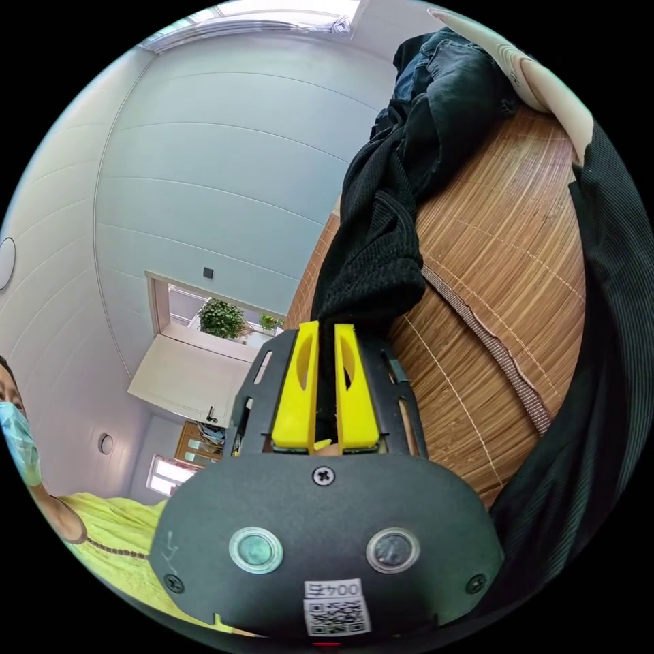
<question>Find which of the point at [232, 348] and the point at [330, 176] lies farther from the camera.
A. the point at [232, 348] B. the point at [330, 176]</question>
<answer>A</answer>
<question>Find which of the point at [245, 332] and the point at [466, 302] lies farther from the camera.
A. the point at [466, 302] B. the point at [245, 332]</question>
<answer>B</answer>
<question>Find which of the point at [432, 437] and the point at [472, 439] lies farther from the camera.
A. the point at [432, 437] B. the point at [472, 439]</question>
<answer>A</answer>
<question>Checking: how far is the point at [290, 218] from my camera right now?
A. 134.7 centimetres B. 34.7 centimetres C. 265.4 centimetres D. 68.4 centimetres</question>
<answer>A</answer>
<question>how far apart the point at [466, 302] and the point at [472, 439]
A. 31.5 centimetres B. 46.4 centimetres C. 14.5 centimetres D. 21.4 centimetres</question>
<answer>C</answer>
